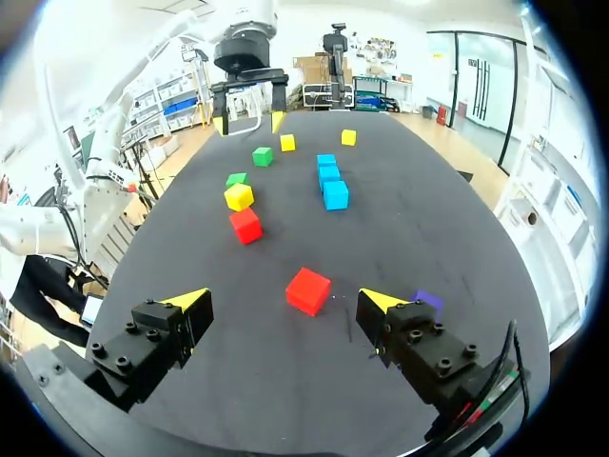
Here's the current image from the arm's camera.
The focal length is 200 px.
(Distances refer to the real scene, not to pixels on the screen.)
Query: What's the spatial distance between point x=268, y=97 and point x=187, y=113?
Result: 1940 mm.
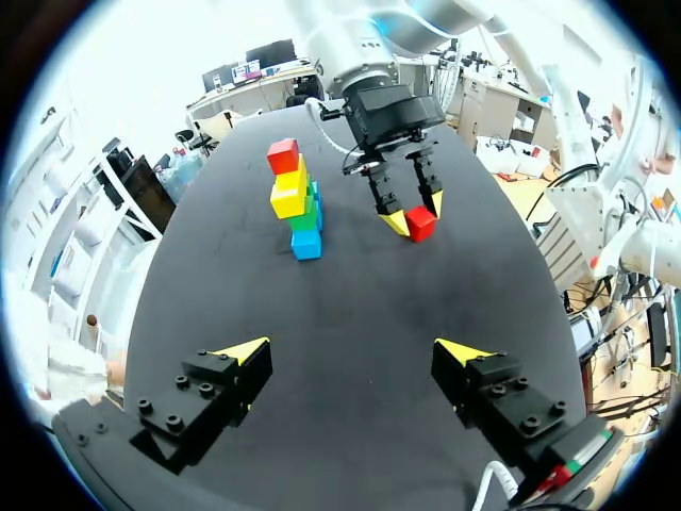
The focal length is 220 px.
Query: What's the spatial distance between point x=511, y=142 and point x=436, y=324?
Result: 2324 mm.
